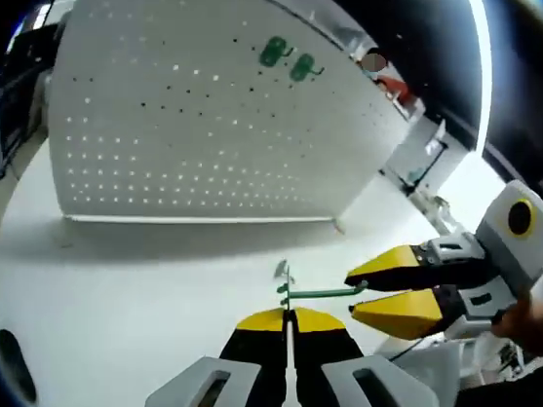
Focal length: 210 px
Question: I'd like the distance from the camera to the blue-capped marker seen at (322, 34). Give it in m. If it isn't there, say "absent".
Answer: absent

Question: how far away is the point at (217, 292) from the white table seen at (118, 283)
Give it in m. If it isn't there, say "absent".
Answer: 0.157 meters

